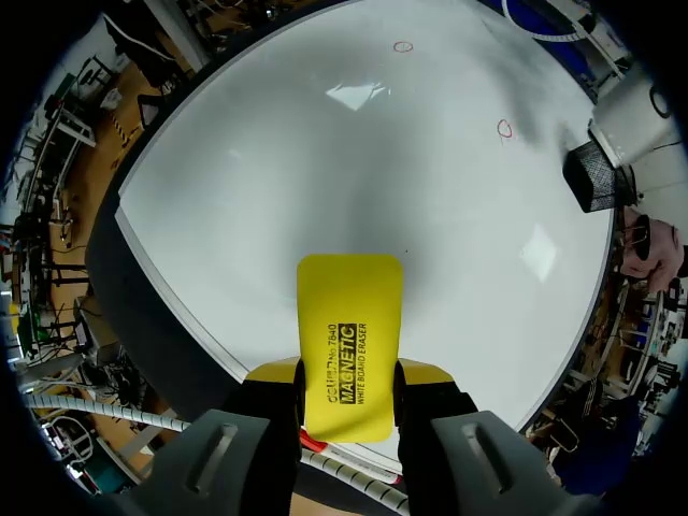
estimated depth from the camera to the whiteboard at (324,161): 6.6in
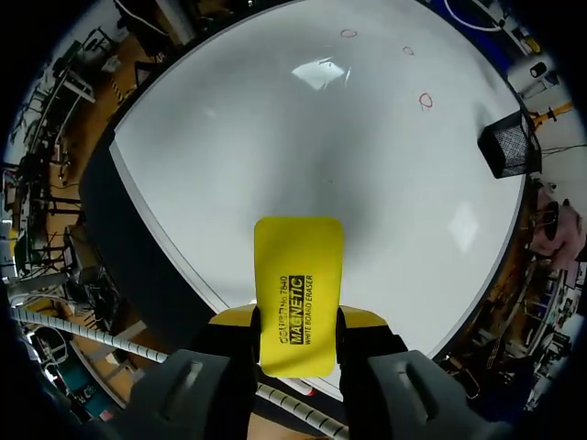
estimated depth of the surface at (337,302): 3.6in
